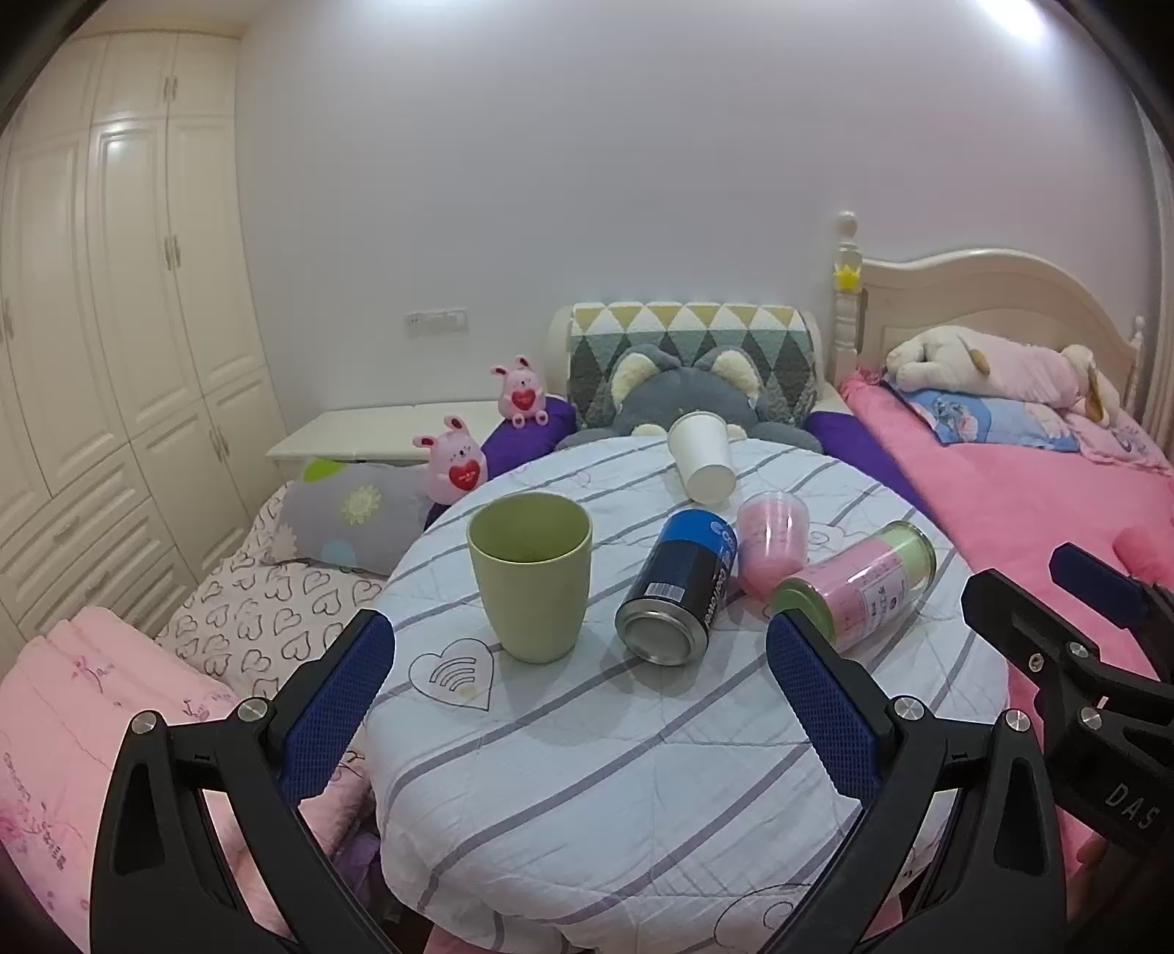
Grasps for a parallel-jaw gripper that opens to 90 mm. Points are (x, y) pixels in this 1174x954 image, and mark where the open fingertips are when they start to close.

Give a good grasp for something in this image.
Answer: [[467, 594], [609, 576]]

